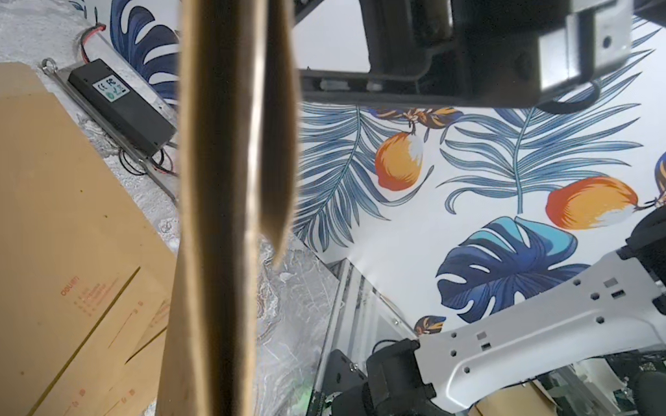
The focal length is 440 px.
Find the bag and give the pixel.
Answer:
(225, 217)

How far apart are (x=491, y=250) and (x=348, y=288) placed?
0.222 meters

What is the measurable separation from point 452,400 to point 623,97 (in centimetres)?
40.8

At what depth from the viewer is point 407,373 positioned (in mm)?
491

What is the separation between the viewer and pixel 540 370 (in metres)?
0.457

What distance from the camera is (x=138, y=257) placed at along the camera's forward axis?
444 mm

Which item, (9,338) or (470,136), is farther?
(470,136)

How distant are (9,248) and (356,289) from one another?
0.548 metres

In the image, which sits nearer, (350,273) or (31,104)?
(31,104)

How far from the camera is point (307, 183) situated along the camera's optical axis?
0.758m

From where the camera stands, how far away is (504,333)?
0.470m

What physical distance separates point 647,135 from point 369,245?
1.222 feet

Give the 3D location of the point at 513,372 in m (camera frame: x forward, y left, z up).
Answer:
(0.459, -0.167, -0.151)

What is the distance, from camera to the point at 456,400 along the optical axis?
0.466m

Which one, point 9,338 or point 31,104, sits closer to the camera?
point 9,338

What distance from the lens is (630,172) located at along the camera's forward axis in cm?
66.6

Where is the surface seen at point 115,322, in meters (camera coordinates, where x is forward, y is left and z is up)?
(0.379, 0.209, -0.103)

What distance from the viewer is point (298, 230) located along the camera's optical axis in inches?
31.48
